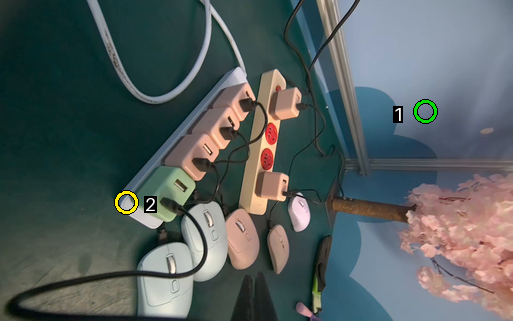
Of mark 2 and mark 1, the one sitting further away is mark 1.
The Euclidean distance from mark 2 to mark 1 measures 30.1 inches.
